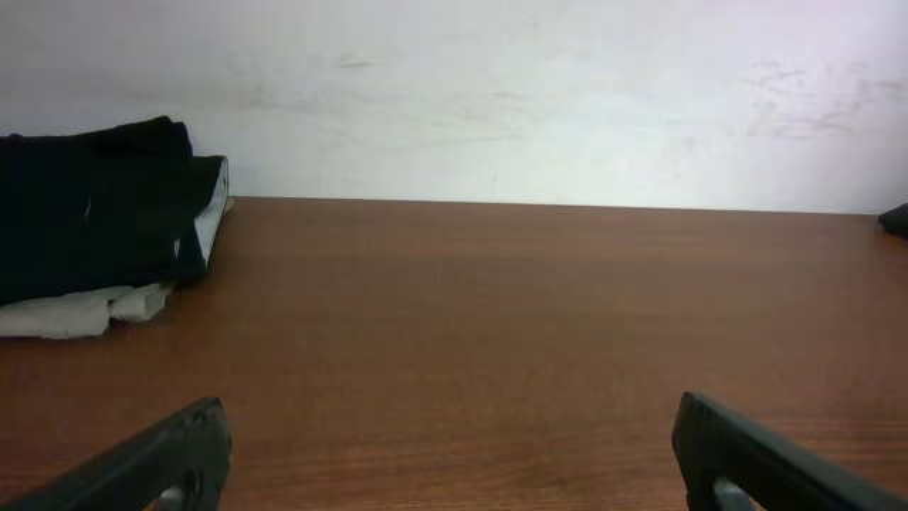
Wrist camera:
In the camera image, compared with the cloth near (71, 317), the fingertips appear lower.
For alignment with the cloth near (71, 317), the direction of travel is left.
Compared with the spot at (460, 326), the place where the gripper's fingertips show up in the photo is lower.
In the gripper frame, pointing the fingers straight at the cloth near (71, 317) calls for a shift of 11.3 in left and 4.6 in down.
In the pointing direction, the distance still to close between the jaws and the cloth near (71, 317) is 8.4 in.
